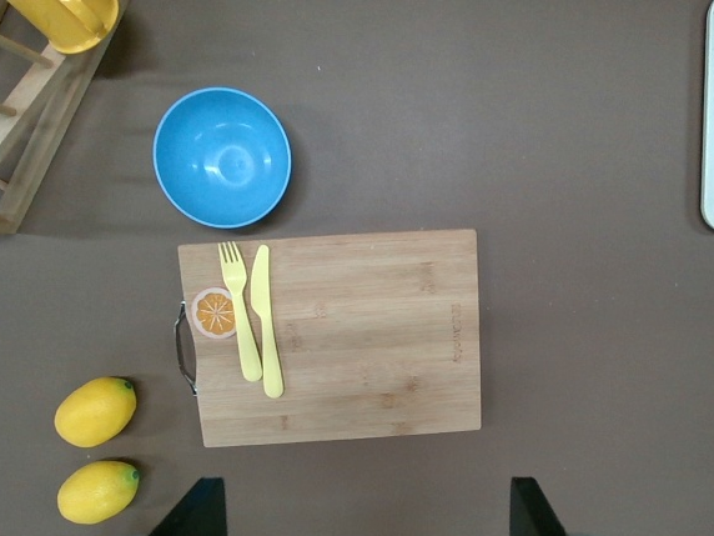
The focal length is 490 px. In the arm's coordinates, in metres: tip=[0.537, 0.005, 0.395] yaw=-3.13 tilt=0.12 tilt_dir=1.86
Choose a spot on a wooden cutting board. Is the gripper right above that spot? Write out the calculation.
Wooden cutting board: at (377, 309)
Spot straight below the gripper: (379, 293)
Error right in the picture ≈ -0.003 m
Error up in the picture ≈ -0.018 m
Picture right, in the arm's axes = (cos(yaw), sin(yaw)) = (cos(-3.13), sin(-3.13)) = (-1.000, -0.012)
Picture up, in the arm's axes = (-sin(yaw), cos(yaw)) = (0.012, -1.000)
Move = error right * picture right + error up * picture up = -0.003 * (-1.000, -0.012) + (-0.018) * (0.012, -1.000) = (0.003, 0.018) m
Target = tip + move = (0.537, 0.005) + (0.003, 0.018) = (0.540, 0.023) m
Length of the move = sqrt(0.003^2 + 0.018^2) = 0.018 m
Lined up (within 0.02 m)? 0.018 < 0.02, so yes
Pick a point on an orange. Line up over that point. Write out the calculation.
Orange: at (211, 311)
Spot straight below the gripper: (379, 293)
Error right in the picture ≈ -0.187 m
Error up in the picture ≈ -0.016 m
Picture right, in the arm's axes = (cos(yaw), sin(yaw)) = (cos(-3.13), sin(-3.13)) = (-1.000, -0.012)
Picture up, in the arm's axes = (-sin(yaw), cos(yaw)) = (0.012, -1.000)
Move = error right * picture right + error up * picture up = -0.187 * (-1.000, -0.012) + (-0.016) * (0.012, -1.000) = (0.187, 0.018) m
Target = tip + move = (0.537, 0.005) + (0.187, 0.018) = (0.724, 0.023) m
Length of the move = sqrt(0.187^2 + 0.018^2) = 0.188 m
Lined up before the move (within 0.02 m)? 0.188 >= 0.02, so no
